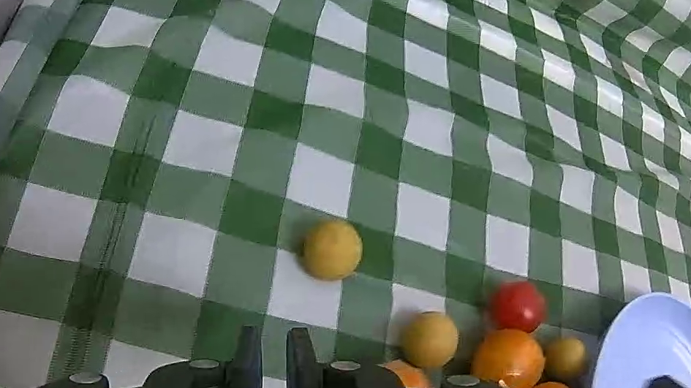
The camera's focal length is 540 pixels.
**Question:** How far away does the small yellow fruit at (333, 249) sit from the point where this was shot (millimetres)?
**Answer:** 239 millimetres.

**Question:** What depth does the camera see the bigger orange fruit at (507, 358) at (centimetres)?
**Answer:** 23.7 centimetres.

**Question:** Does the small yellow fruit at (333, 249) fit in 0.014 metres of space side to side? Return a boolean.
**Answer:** False

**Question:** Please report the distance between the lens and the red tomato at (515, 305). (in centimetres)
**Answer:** 26.3 centimetres.

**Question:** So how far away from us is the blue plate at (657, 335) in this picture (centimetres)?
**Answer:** 29.8 centimetres.

